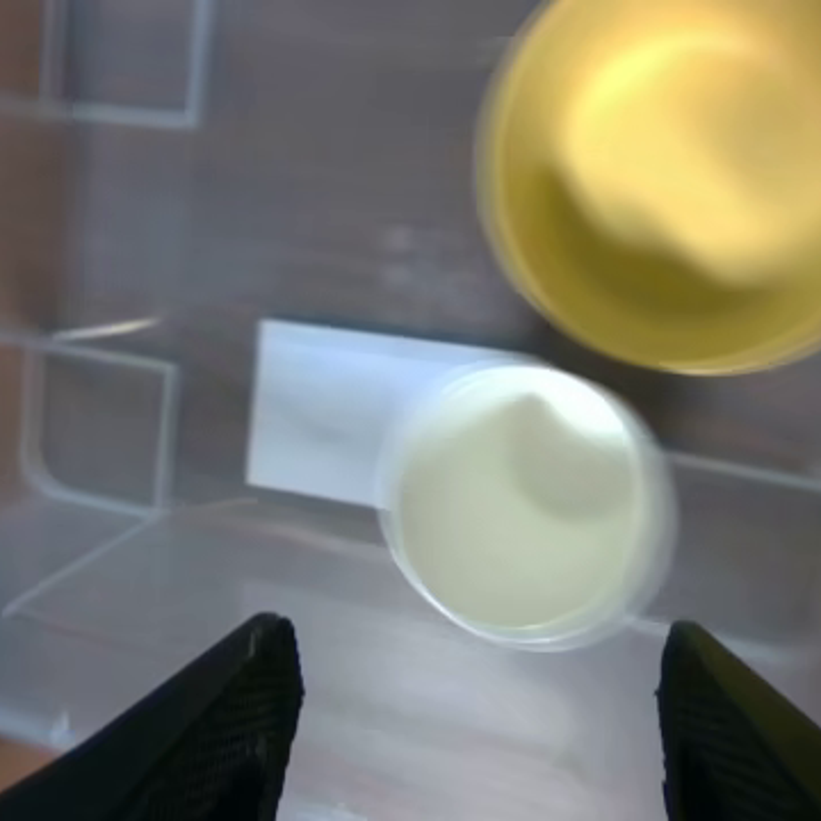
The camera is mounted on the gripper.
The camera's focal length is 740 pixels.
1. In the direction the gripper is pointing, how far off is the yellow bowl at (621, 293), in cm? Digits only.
18
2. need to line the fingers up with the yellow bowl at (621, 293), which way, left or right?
right
